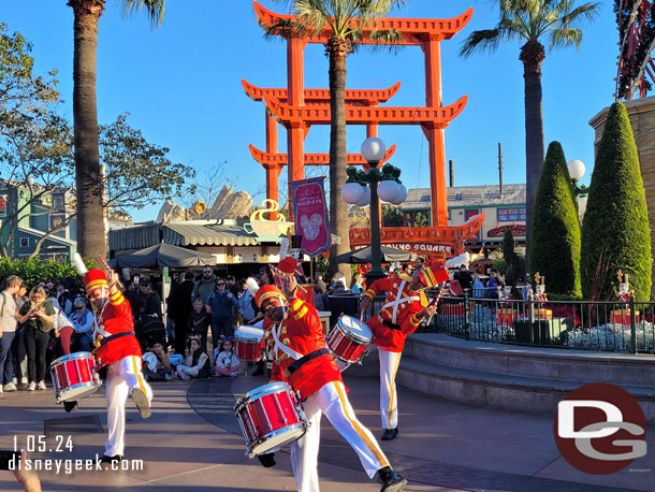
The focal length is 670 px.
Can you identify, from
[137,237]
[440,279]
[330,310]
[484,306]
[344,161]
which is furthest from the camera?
[137,237]

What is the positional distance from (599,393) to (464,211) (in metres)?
63.2

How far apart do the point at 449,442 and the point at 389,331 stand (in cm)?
136

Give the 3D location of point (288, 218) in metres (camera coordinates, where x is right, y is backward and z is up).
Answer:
(-1.95, -33.53, 1.36)

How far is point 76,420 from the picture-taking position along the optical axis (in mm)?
8891

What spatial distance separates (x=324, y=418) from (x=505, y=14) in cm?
1851

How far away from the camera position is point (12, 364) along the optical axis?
451 inches

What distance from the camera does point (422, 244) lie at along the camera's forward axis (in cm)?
3903

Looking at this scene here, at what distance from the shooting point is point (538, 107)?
871 inches

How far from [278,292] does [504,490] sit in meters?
2.53

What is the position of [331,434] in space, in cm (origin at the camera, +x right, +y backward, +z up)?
(4, -791, -221)

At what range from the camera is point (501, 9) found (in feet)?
75.7

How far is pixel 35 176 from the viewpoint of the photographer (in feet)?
89.0

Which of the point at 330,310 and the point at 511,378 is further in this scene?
the point at 330,310

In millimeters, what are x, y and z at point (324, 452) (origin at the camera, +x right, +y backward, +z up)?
(-28, -7074, -2170)

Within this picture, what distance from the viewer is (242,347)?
6.22 m

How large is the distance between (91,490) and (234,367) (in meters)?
6.32

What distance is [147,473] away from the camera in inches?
254

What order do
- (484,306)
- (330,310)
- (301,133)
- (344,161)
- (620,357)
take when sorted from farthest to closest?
(301,133) > (344,161) > (330,310) > (484,306) > (620,357)

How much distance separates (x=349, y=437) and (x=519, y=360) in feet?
14.5

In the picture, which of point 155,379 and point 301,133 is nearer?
point 155,379

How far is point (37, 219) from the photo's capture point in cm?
4741
